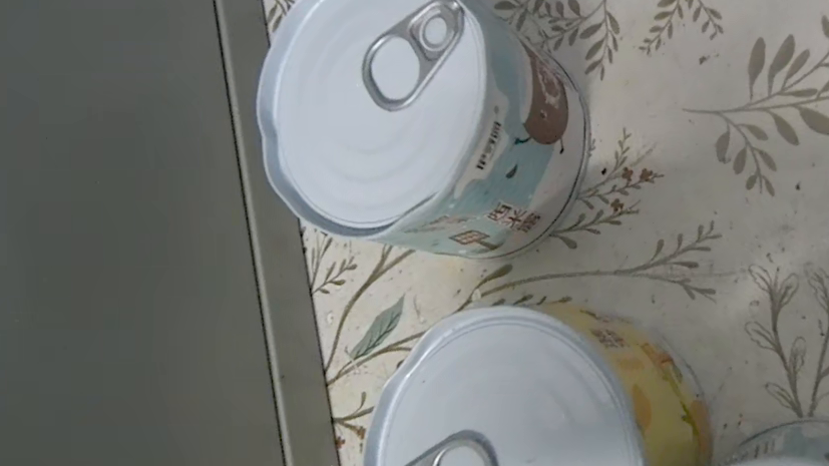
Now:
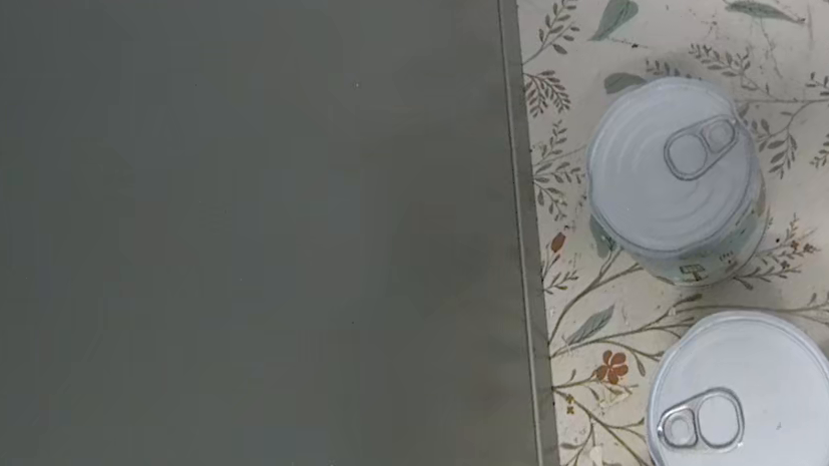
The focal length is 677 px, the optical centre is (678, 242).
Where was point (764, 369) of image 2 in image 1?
[526, 395]
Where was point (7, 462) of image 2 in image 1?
out of view
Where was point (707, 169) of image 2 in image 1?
[424, 87]
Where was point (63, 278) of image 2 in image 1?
out of view
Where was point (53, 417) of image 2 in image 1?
out of view
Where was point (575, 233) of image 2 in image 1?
hidden
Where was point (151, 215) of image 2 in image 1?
out of view
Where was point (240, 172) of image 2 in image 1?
out of view
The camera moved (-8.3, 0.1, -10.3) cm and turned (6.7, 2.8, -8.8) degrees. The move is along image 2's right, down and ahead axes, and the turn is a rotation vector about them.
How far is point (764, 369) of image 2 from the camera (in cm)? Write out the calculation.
Same point in image 1: (526, 395)
Lens distortion: small, but non-square pixels can throw off triangulation
Depth by eye ≈ 25.7 cm
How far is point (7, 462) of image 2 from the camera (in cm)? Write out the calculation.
Same point in image 1: out of view, so can't triangulate
Depth by eye ≈ 11.3 cm
